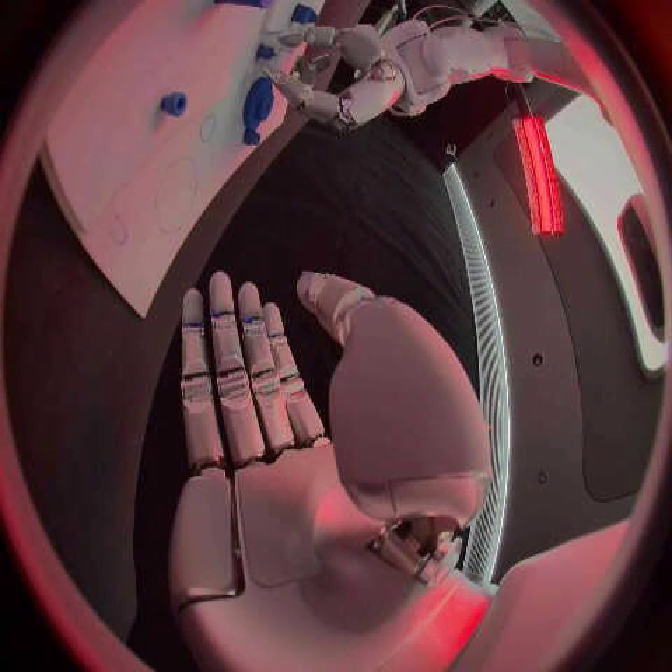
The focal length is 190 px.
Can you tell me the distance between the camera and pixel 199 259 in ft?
0.845

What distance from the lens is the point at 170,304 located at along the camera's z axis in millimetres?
209

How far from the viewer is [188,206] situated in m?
0.160

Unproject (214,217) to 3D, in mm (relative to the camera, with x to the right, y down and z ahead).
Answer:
(-194, -155, 256)

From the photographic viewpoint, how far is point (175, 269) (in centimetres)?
19.8

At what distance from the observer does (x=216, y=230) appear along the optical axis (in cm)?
27.9

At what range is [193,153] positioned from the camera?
124 millimetres

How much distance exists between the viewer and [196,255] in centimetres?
24.4

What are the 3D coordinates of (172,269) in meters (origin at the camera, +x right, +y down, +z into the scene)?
(-0.209, -0.068, 0.191)

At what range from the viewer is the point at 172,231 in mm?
150

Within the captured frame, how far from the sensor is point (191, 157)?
12.3cm

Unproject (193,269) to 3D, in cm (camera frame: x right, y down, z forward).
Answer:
(-22.1, -8.3, 24.9)
